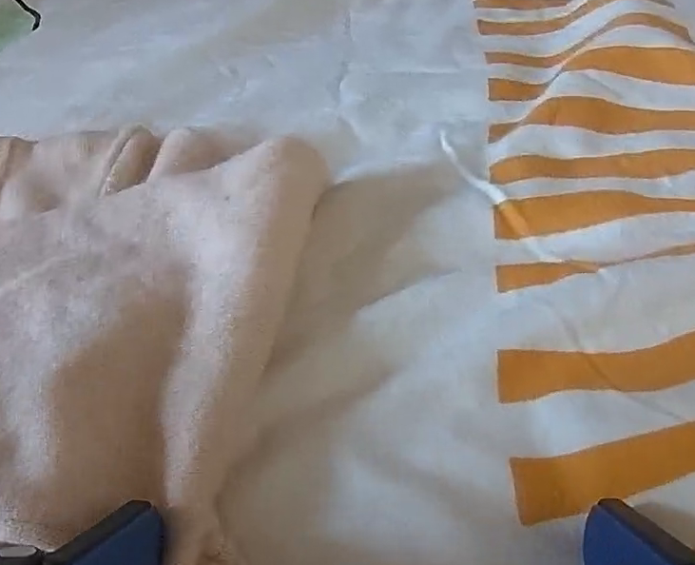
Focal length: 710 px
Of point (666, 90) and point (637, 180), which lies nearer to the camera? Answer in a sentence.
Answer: Of point (666, 90) and point (637, 180), the shallower in depth is point (637, 180).
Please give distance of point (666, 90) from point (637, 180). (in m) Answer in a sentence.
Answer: The real-world distance between point (666, 90) and point (637, 180) is approximately 0.065 metres.
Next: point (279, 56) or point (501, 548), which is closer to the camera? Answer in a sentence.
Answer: The nearer to the camera, of point (279, 56) and point (501, 548), is point (501, 548).
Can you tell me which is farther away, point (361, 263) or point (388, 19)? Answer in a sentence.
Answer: In terms of distance to the camera, between point (361, 263) and point (388, 19) the larger belongs to point (388, 19).
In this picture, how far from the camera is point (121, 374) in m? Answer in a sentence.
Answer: Along the camera's viewing axis, point (121, 374) is 0.173 metres out.
